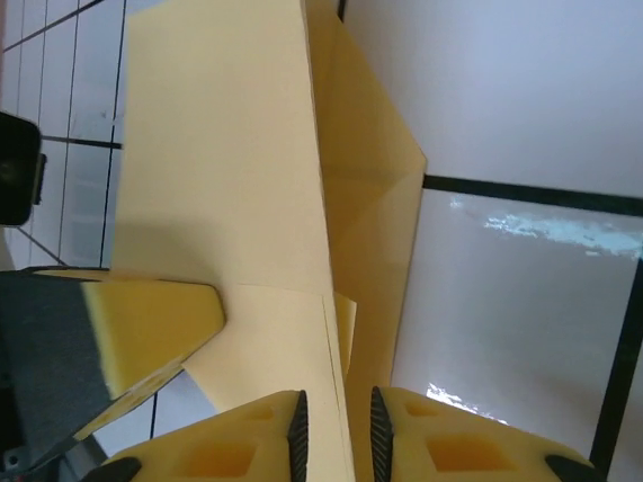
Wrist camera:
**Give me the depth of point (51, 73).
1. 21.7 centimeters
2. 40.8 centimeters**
2

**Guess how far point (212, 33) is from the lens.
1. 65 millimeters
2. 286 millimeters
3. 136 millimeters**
3

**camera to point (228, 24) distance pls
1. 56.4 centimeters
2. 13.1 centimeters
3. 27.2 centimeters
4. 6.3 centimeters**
2

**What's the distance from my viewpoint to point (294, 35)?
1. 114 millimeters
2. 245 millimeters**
1

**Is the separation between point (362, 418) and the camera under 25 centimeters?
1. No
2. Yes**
2

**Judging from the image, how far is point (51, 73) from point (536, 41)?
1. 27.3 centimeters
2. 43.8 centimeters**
2

